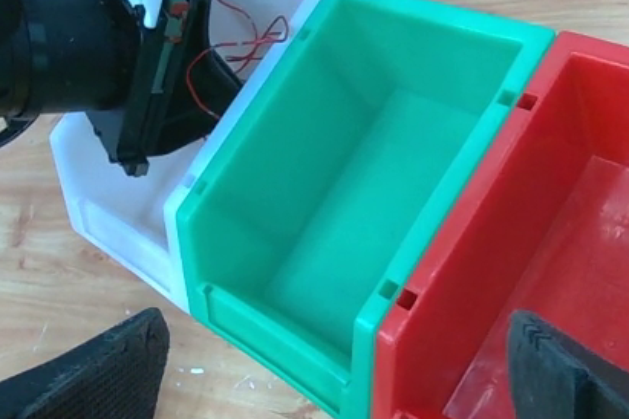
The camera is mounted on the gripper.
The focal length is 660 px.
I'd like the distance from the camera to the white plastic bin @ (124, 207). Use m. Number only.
0.399
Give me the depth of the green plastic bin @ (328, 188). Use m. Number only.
0.368
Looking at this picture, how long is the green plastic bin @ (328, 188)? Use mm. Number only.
182
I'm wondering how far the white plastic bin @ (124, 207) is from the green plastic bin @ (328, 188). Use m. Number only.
0.129
